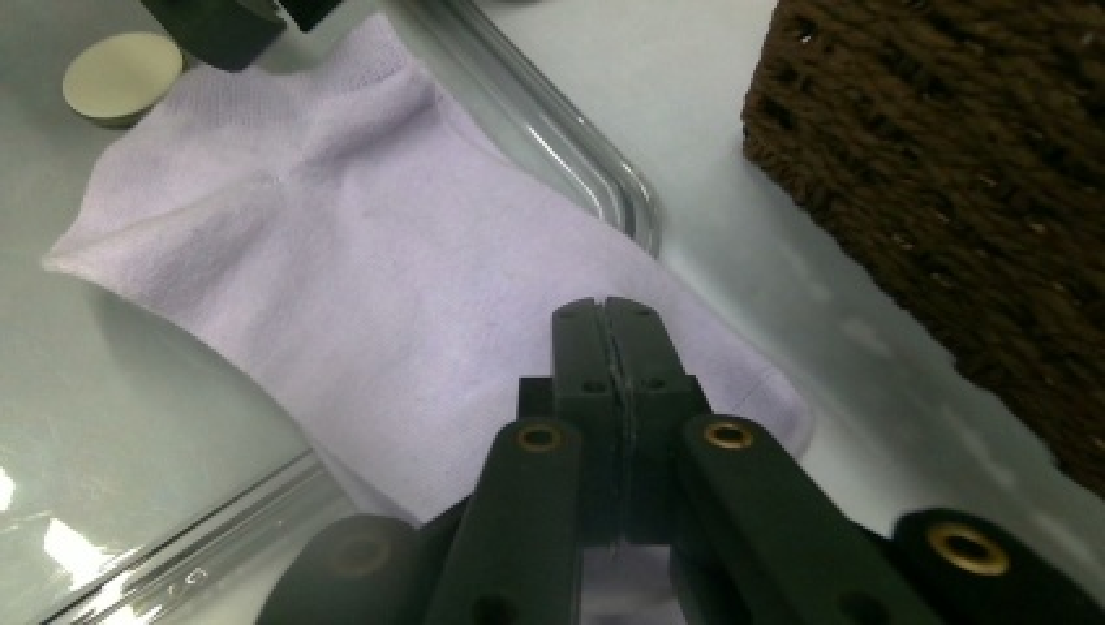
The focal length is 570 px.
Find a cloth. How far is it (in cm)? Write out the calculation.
Location: (311, 217)
Opposite edges: (319, 450), (550, 191)
Span in pixels = sqrt((550 - 319)**2 + (450 - 191)**2) = 347 px
Actual span ~ 7.4 cm
Distance = focal length * actual span / span in pixels = 570 * 7.4 / 347 = 12.2 cm
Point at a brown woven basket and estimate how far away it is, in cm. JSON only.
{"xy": [926, 102], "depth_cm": 10.8}
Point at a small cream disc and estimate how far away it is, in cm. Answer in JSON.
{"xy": [123, 71], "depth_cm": 17.2}
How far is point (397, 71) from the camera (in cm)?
14.3
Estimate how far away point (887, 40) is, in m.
0.108
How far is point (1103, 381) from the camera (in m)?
0.105
